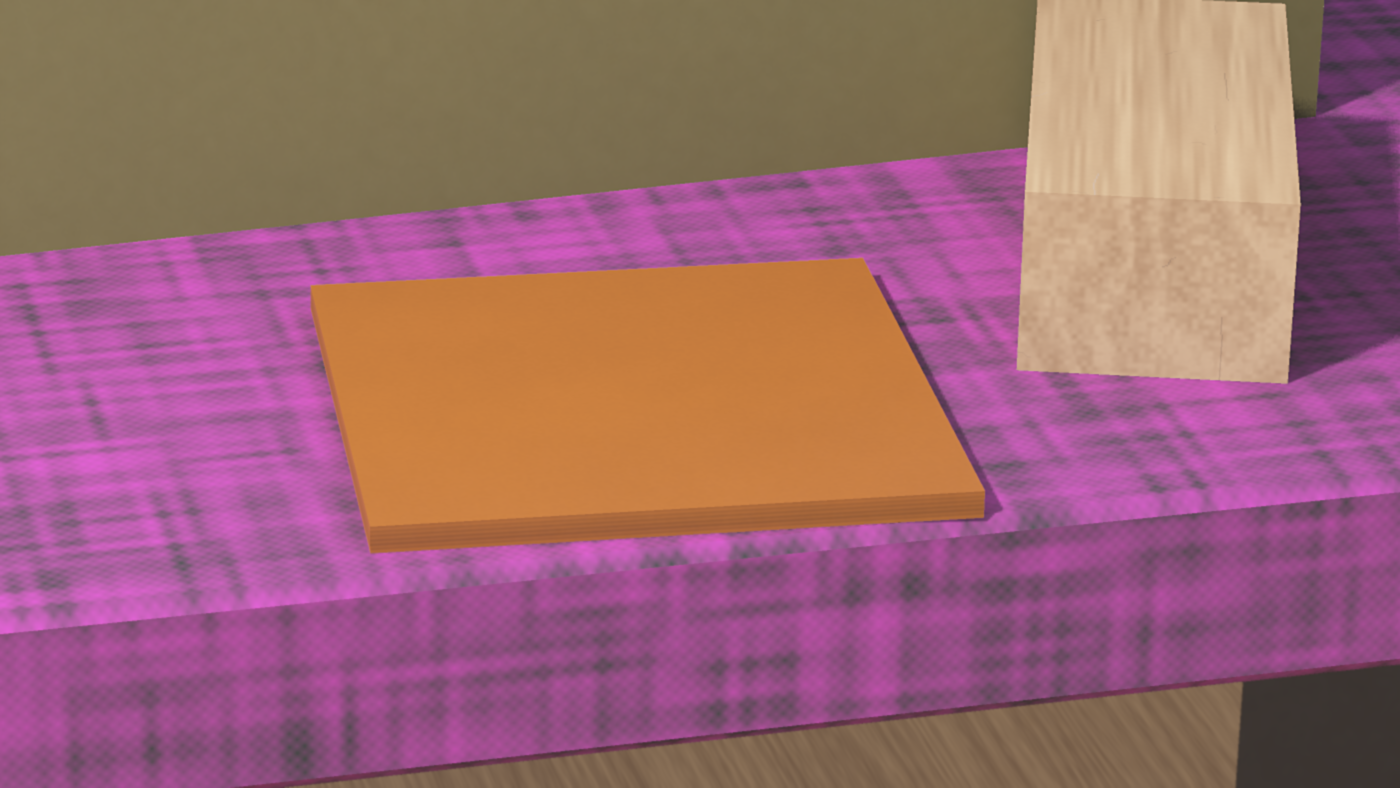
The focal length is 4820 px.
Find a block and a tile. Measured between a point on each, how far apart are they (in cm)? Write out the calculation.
Block: pixel (1160, 191), depth ≈ 68.5 cm
Tile: pixel (633, 406), depth ≈ 67.2 cm
Gap across the image ≈ 8.1 cm
Depth gap = 68.5 - 67.2 = 1.3 cm
Total distance = √(gap across the image² + depth gap²) = √(8.1² + 1.3²) = 8.2 cm
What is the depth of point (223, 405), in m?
0.679
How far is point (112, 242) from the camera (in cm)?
73.3
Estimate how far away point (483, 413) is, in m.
0.669
